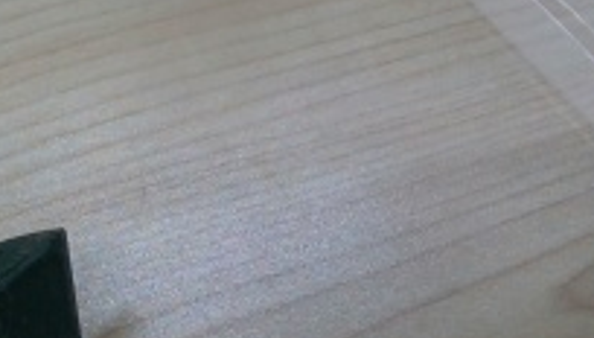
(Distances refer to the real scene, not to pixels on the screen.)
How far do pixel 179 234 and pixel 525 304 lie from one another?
58 mm

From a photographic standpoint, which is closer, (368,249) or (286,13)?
(368,249)

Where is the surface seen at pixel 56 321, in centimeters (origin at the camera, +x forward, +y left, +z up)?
(7.9, 3.0, -1.9)

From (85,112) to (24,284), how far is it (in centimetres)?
5.3

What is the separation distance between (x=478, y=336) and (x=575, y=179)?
1.36 inches

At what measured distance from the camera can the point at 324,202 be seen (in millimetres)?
109

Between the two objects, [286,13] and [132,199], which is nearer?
[132,199]

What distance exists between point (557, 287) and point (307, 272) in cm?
4.1

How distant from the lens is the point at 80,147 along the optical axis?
0.12m

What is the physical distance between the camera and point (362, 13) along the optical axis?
13.1 centimetres

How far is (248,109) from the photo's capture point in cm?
11.9

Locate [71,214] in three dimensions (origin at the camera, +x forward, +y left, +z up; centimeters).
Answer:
(10.9, 3.8, -0.8)

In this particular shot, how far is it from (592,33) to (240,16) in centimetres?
7.1

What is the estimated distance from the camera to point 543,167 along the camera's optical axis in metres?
0.11

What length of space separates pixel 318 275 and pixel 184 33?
5.8 centimetres

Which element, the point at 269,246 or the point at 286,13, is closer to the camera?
the point at 269,246

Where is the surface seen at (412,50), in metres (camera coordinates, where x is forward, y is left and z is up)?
(0.125, -0.023, 0.023)

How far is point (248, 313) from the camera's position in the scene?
3.91 inches

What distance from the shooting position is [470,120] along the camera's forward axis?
116mm

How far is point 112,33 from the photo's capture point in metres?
0.13

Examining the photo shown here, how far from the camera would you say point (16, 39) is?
130 millimetres
